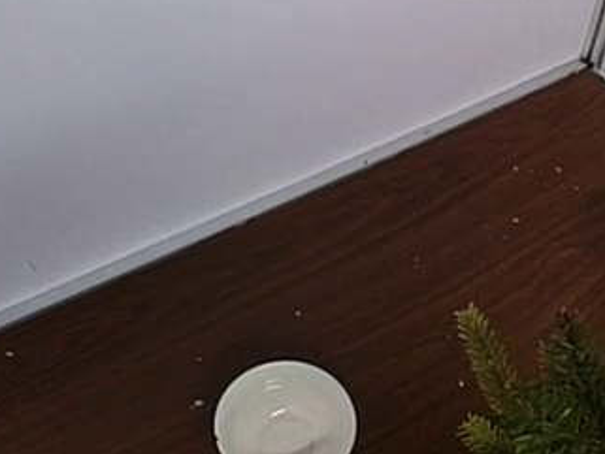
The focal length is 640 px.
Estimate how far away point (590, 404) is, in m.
0.282
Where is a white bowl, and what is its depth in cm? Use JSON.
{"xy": [283, 417], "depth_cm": 54.1}
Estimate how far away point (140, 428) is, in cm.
55.3
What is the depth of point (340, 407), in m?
0.511
